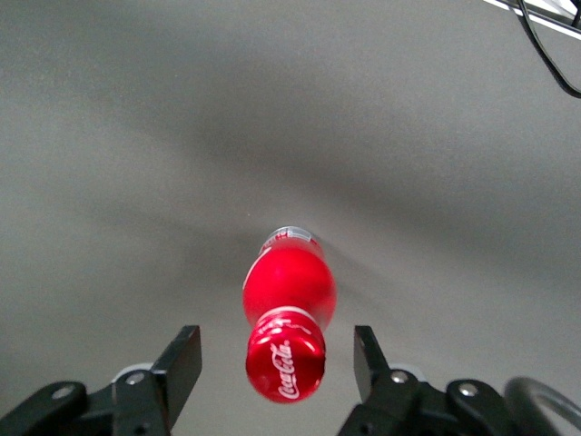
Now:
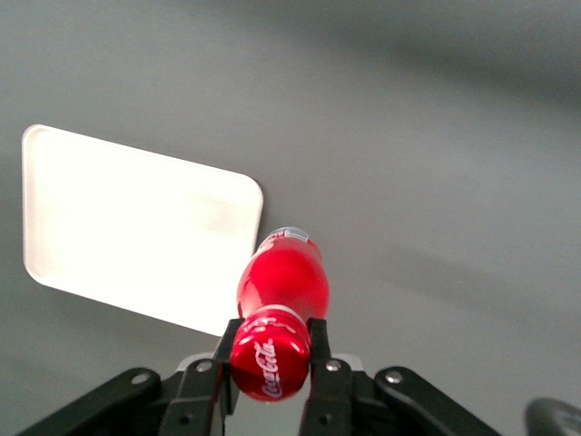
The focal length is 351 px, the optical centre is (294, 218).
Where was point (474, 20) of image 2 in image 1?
[296, 111]
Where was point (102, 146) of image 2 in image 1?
out of view
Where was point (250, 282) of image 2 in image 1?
moved
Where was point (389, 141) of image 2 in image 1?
[176, 268]
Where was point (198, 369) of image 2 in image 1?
on the gripper
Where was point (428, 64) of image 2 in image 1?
[233, 163]
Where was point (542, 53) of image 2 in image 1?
[386, 167]
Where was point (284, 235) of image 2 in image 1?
moved
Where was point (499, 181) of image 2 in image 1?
[336, 338]
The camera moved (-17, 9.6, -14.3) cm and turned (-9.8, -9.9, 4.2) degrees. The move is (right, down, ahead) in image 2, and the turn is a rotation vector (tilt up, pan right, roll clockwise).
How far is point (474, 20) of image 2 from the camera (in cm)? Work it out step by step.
Match in image 1: (296, 111)
Lens distortion: small
With the camera's turn undone = (296, 111) rotated by (9.8, 9.9, -4.2) degrees = (349, 37)
Shift in x = 349 - 474 = -125 px
Pixels from centre = 349 - 294 = 55 px
Depth = (focal length * move right - pixels from centre * move ahead) / shift = (351 * (-17) - 55 * (-14.3)) / (-125) = (-5967 - (-786.5)) / (-125) = -5180.5 / (-125) = 41.4 cm
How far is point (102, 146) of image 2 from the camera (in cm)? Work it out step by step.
Match in image 1: out of view, so can't triangulate
Estimated depth ≈ 51.2 cm
